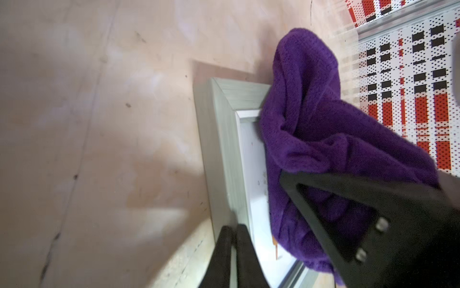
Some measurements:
Which direction and how far sideways to align the fingertips with the limp purple cloth at 320,136 (cm)? Roughly is fine. Use signs: + is right. Answer: +7
quick one: wrist camera frame, up or down for the fingers to point at the limp purple cloth at 320,136 Answer: up
how far in front of the tool tip is the limp purple cloth at 320,136, along the approach
(in cm) Roughly is fine. Answer: 5
